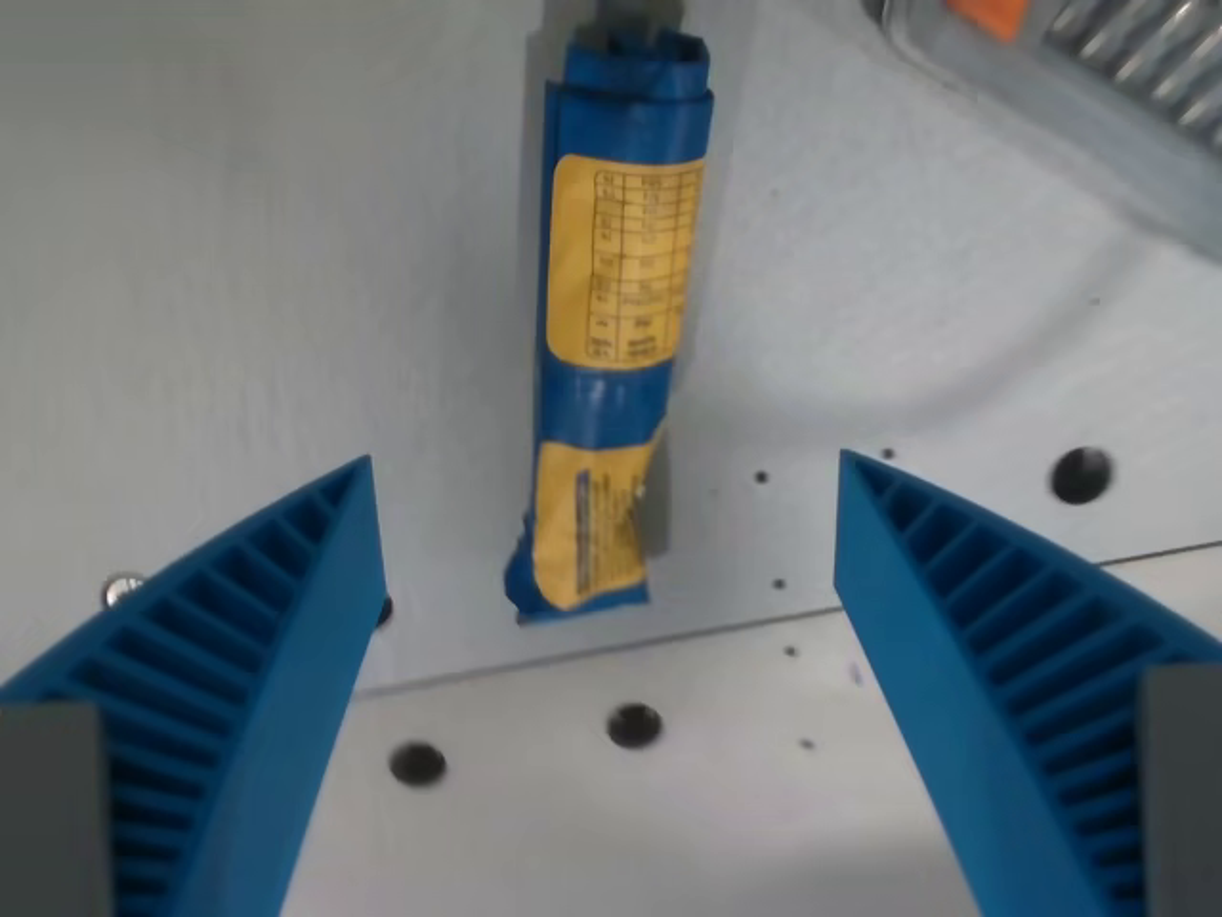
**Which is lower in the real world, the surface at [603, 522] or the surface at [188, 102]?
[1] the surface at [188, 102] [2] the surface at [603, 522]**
[1]

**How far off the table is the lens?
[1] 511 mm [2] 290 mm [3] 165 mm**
[2]

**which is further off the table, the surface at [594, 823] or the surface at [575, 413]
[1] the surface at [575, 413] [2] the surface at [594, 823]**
[1]

